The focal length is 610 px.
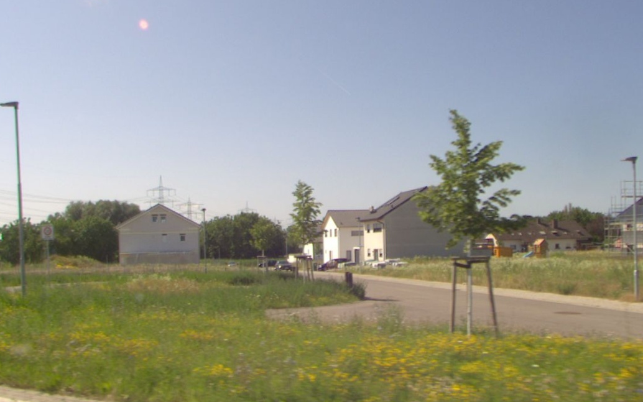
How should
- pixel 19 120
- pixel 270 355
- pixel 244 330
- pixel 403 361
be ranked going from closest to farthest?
pixel 403 361 → pixel 270 355 → pixel 244 330 → pixel 19 120

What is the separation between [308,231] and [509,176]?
1553 centimetres

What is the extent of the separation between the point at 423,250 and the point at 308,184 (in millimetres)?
44909

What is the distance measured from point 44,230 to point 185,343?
2436 centimetres

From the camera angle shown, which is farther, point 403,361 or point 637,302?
point 637,302

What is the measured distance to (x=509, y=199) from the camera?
10.7m

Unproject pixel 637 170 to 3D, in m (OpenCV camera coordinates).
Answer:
(11.37, -1.04, 22.04)

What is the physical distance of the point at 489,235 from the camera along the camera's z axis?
11284 millimetres

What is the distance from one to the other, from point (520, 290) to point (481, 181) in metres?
20.6

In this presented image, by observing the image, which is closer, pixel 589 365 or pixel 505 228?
pixel 589 365

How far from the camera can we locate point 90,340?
7.85 meters

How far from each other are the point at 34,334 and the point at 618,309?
18.4 m

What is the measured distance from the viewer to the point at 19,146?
69.2 ft

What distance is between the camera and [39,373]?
6.31 metres

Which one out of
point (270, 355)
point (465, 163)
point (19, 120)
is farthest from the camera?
point (19, 120)

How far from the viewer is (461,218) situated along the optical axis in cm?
1108

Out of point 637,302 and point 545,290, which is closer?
point 637,302

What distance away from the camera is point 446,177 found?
38.4 feet

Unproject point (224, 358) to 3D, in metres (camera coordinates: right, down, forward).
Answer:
(-1.11, 1.74, 6.91)

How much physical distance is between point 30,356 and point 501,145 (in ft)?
27.5

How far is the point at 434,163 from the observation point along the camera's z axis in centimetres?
1169

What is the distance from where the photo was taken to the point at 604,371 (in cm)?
536

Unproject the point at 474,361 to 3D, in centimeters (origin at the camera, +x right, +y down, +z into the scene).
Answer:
(163, 164, 634)
